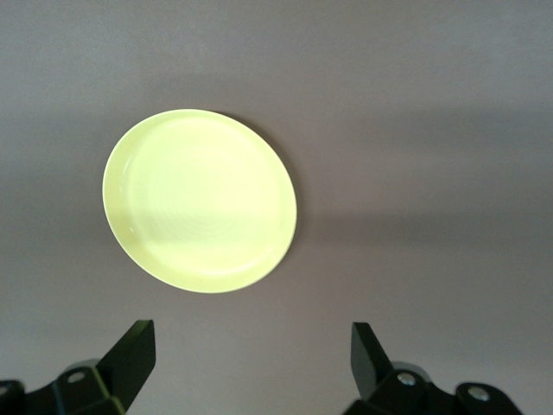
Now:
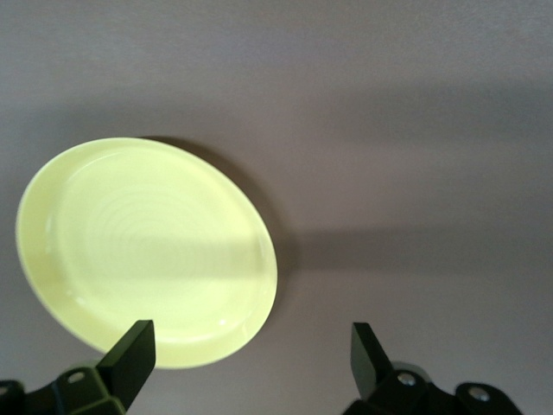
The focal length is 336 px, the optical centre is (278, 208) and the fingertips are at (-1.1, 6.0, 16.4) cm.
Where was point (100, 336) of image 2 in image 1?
[152, 267]
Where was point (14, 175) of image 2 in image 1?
[104, 131]
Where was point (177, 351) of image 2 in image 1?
[208, 281]
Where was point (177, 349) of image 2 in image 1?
[207, 280]
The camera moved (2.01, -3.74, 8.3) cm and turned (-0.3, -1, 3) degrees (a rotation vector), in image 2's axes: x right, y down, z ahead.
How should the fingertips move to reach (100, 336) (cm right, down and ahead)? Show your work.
Same point in image 1: (152, 267)
Lens distortion: small
With the camera's turn undone = (152, 267) rotated by (0.3, 1, -3) degrees = (162, 271)
Shift in y = 271 − 336 = -65 px
Pixels from centre = 271 − 208 = 63 px
Depth = (focal length × move down − pixels from centre × move ahead) ÷ shift = (336 × (-3.74) − 63 × 8.3) ÷ (-65) = (-1256.64 − 522.9) ÷ (-65) = -1779.54 ÷ (-65) = 27.4 cm
Right of the camera ≈ -14.7 cm
Down from the camera ≈ 10.6 cm
Offset = (right, down, depth) − fingertips = (-14.7, 10.6, 27.4) − (-1.1, 6.0, 16.4) = (-13.6, 4.6, 11.0) cm
Would closing now pinch that exact spot? no
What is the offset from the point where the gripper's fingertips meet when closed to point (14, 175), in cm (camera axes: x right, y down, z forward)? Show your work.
Same point in image 1: (104, 131)
Lens distortion: small
With the camera's turn undone = (104, 131) rotated by (0.3, 1, -3) degrees = (107, 139)
Shift in x = 107 − 14 = 93 px
Pixels from centre = 107 − 278 = -171 px
Depth = (focal length × move right − pixels from centre × move ahead) ÷ shift = (336 × 2.01 − (-171) × 8.3) ÷ 93 = (675.36 − (-1419.3)) ÷ 93 = 2094.66 ÷ 93 = 22.5 cm
Right of the camera ≈ -18.0 cm
Down from the camera ≈ -2.3 cm
Offset = (right, down, depth) − fingertips = (-18.0, -2.3, 22.5) − (-1.1, 6.0, 16.4) = (-16.9, -8.3, 6.1) cm
Would closing now pinch that exact spot? no
